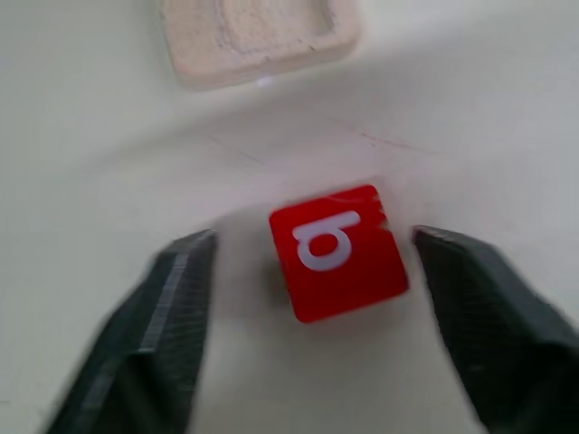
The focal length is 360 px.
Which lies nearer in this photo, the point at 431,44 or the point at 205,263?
the point at 205,263

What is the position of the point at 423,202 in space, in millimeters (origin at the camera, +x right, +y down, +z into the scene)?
(39, -4, 100)

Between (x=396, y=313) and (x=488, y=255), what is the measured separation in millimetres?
28

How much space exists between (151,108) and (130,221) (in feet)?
0.114

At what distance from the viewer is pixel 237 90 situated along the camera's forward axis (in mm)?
108

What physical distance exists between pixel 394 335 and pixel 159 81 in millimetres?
99

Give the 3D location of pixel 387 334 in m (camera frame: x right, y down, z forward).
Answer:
(0.026, 0.030, 0.090)

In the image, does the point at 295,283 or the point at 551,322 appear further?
the point at 295,283

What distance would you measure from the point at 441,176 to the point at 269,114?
0.053 meters

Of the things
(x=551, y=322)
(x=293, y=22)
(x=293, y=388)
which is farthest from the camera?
(x=293, y=22)

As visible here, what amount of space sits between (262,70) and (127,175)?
0.052m

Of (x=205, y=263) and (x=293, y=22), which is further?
(x=293, y=22)

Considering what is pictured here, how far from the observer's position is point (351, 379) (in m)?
0.086

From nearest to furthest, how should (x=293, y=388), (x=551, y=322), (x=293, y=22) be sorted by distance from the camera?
(x=551, y=322) → (x=293, y=388) → (x=293, y=22)

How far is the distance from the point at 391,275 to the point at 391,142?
3.9 centimetres

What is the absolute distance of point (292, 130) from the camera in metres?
0.106

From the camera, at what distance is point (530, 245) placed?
0.314 ft

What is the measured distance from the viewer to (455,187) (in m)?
0.101

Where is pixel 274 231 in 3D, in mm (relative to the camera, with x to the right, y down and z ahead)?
(-3, 4, 97)

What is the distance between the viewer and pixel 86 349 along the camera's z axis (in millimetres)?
93

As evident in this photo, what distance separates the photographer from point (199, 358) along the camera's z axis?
7.6cm

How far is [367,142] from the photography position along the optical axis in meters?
0.105

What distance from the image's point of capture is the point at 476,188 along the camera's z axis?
0.101 metres
